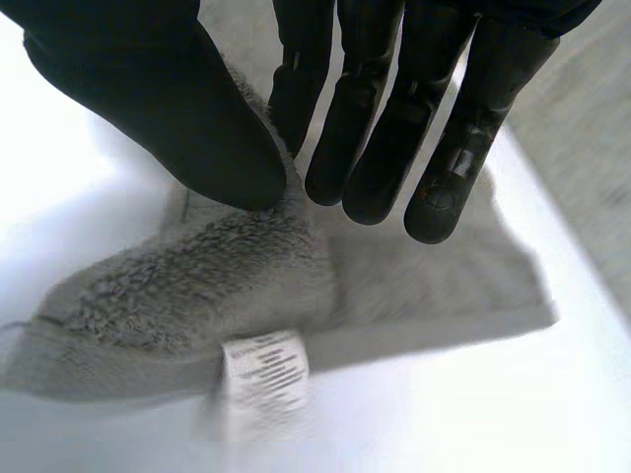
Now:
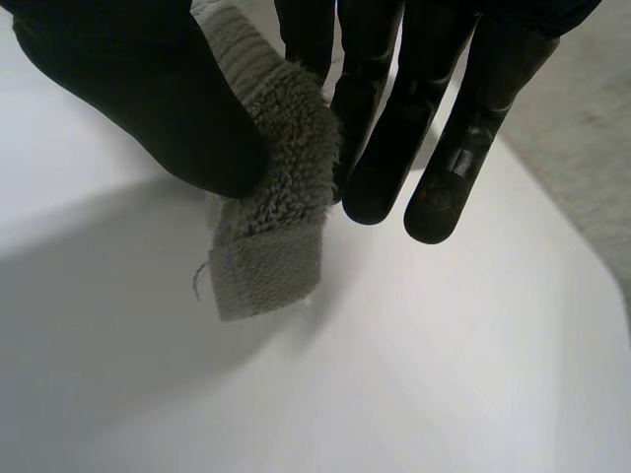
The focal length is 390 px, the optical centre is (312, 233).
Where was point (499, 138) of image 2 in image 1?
[619, 317]
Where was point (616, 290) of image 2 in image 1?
out of view
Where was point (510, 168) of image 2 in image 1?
[629, 359]
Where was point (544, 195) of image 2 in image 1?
out of view
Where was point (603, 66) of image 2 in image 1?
out of view
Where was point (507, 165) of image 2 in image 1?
[625, 355]
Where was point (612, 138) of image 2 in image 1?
out of view
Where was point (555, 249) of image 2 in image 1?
out of view
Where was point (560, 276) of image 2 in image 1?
out of view
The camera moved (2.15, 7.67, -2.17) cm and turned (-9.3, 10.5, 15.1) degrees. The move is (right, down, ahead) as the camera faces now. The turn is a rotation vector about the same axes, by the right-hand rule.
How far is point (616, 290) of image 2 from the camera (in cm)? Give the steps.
Same point in image 1: out of view, so can't triangulate
Estimated depth ≈ 58.9 cm
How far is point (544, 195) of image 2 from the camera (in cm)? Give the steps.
Same point in image 1: out of view, so can't triangulate
Estimated depth ≈ 60.8 cm
